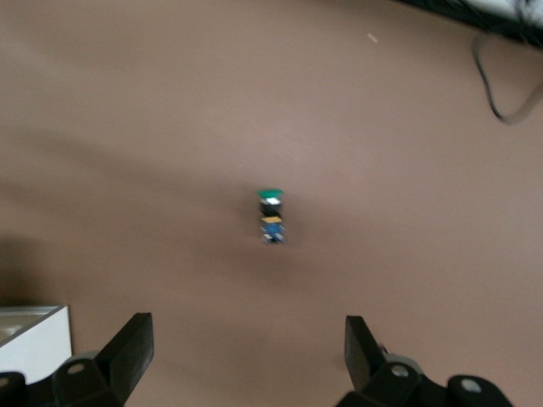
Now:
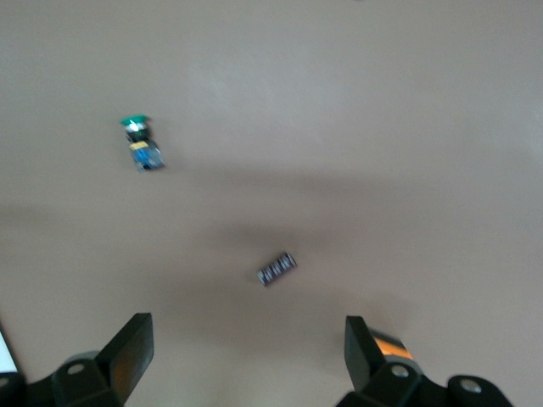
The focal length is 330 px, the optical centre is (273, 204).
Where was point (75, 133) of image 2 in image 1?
[205, 190]
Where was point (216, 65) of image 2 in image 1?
[358, 154]
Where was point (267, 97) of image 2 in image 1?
[400, 191]
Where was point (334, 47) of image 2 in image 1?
[473, 158]
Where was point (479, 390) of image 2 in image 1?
on the gripper
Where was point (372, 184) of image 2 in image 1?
[482, 292]
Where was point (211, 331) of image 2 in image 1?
out of view
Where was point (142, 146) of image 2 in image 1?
[276, 219]
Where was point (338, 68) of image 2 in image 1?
[473, 177]
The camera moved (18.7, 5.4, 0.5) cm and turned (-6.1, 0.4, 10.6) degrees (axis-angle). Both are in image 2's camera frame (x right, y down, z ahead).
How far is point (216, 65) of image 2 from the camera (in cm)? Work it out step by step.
Same point in image 1: (358, 154)
Lens distortion: small
Without the rotation = (358, 154) rotated by (6.1, -0.4, -10.6) degrees = (343, 103)
Shift in x = 343 - 216 = 127 px
Pixels from centre = 343 - 273 = 70 px
Depth = (focal length · move right - pixels from centre · move ahead) / shift = (330 · 18.7 - 70 · 0.5) / 127 = (6171 - 35) / 127 = 6136 / 127 = 48.3 cm
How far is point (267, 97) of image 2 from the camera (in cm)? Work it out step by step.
Same point in image 1: (400, 191)
Lens distortion: small
Without the rotation = (400, 191) rotated by (6.1, -0.4, -10.6) degrees = (391, 132)
Shift in x = 391 - 267 = 124 px
Pixels from centre = 391 - 273 = 118 px
Depth = (focal length · move right - pixels from centre · move ahead) / shift = (330 · 18.7 - 118 · 0.5) / 124 = (6171 - 59) / 124 = 6112 / 124 = 49.3 cm
